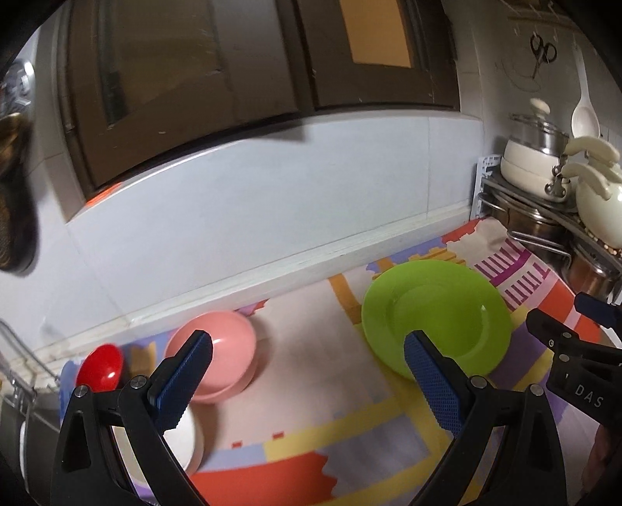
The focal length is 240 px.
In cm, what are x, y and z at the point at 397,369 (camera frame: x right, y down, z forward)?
(9.7, 11.6, 23.2)

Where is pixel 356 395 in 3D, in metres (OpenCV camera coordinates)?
(0.053, 0.146, 0.236)

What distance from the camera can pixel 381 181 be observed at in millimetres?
347

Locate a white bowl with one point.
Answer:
(187,436)

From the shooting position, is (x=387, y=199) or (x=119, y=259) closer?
(x=119, y=259)

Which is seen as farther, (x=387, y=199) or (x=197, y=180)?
(x=387, y=199)

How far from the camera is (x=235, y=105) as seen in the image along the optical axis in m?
0.210

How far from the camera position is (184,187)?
0.259 meters

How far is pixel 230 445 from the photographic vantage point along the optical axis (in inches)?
7.92

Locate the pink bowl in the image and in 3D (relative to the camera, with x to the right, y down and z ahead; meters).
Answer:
(222, 350), at (-0.117, 0.116, 0.294)

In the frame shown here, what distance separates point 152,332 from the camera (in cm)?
33.2

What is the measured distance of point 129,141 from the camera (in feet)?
0.720

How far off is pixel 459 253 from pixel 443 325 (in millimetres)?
181

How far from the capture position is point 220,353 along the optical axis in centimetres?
29.3

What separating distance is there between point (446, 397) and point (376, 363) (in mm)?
216

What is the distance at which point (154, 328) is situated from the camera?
33.0 centimetres

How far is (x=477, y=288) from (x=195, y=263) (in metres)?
0.423

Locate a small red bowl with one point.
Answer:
(103, 366)

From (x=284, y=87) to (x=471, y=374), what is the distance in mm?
374
